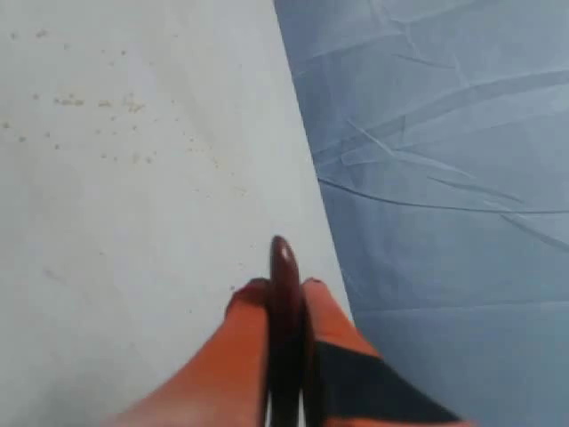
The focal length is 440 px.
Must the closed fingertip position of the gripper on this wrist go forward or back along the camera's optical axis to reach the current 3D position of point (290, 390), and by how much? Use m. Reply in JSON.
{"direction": "back", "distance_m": 0.019}

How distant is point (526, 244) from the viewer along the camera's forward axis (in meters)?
0.579

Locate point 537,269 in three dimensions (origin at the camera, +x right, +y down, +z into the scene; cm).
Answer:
(33.6, 10.0, 58.5)

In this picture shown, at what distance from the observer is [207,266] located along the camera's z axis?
0.264 meters

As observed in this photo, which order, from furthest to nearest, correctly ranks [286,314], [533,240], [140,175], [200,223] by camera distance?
[533,240] > [200,223] > [140,175] > [286,314]

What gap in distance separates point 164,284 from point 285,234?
0.172 m

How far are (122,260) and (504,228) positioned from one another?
526 millimetres

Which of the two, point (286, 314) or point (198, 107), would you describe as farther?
point (198, 107)

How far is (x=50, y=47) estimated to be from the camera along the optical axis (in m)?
0.176

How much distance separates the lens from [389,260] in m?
0.640

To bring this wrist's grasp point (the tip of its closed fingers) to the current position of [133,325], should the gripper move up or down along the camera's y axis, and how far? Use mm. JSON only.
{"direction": "down", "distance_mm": 28}

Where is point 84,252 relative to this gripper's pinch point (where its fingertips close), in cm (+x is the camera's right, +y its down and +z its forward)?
(-8.3, -0.8, 6.1)

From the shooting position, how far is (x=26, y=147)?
0.161 m

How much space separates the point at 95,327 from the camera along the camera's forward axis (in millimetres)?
181

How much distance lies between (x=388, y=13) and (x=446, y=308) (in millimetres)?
414

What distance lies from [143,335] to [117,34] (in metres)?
0.144

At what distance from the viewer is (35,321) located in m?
0.157

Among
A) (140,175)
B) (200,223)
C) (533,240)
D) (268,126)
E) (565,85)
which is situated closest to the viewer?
(140,175)

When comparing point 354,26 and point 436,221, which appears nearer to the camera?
point 354,26

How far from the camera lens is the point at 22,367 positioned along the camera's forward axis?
0.494 feet

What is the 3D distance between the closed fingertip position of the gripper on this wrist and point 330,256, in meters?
0.391

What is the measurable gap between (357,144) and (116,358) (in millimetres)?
458

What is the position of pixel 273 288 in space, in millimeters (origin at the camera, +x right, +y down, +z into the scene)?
(-2, 22, 102)

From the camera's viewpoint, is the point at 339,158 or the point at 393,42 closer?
the point at 393,42

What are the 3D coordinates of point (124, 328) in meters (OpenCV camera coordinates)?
(-0.070, 0.060, 0.196)

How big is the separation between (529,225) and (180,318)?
50.2 centimetres

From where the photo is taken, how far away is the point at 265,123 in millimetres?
372
